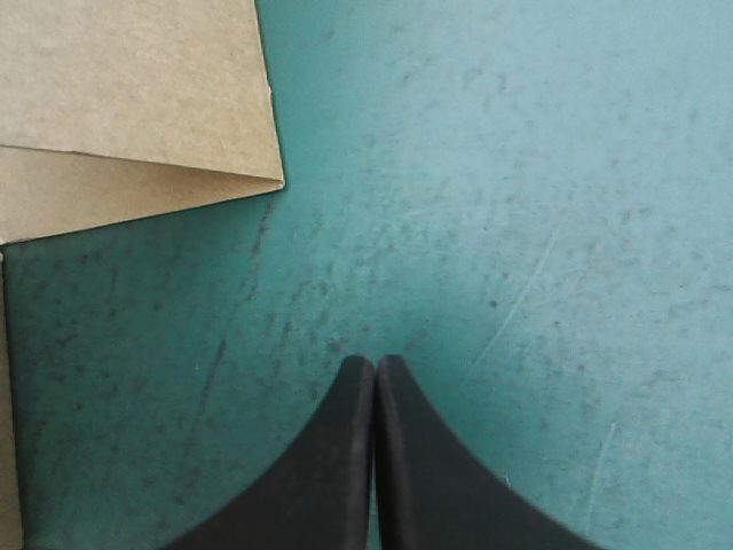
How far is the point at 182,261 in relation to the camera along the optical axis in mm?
189

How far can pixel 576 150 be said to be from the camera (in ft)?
0.583

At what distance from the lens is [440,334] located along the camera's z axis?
177 mm

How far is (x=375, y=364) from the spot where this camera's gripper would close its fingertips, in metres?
0.050

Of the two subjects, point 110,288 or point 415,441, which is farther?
point 110,288

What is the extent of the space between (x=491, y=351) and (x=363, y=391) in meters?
0.085

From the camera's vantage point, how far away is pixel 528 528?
6.3cm

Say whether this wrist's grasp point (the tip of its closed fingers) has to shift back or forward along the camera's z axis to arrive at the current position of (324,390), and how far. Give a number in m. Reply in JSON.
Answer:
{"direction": "forward", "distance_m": 0.057}

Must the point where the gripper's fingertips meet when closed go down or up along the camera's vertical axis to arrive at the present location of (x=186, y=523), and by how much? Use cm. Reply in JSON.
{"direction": "down", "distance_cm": 5.5}

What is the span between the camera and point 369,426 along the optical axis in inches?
3.66

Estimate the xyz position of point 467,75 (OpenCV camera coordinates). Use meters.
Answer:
(0.033, -0.056, 0.184)

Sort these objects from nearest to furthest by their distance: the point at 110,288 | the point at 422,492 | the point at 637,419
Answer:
the point at 422,492 → the point at 637,419 → the point at 110,288

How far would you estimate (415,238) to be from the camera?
0.181 metres

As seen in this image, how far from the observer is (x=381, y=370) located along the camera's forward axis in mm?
110

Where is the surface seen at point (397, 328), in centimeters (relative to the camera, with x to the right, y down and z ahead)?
(1.0, 2.5, 17.9)

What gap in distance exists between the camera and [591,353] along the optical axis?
0.172m

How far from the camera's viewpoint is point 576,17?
0.182 metres

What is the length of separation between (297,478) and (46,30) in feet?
0.375

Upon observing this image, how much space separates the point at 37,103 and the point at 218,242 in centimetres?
7.6

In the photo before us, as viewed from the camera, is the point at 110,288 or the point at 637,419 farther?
the point at 110,288

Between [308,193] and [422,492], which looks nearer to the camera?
[422,492]

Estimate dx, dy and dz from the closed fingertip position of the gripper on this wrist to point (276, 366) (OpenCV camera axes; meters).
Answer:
(-0.030, 0.006, 0.060)

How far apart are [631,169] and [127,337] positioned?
0.558 ft

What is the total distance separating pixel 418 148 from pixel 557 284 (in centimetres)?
6.1

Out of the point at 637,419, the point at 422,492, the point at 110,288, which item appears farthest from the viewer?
the point at 110,288

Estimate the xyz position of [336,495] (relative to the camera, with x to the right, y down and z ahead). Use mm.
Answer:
(-4, 31, 70)
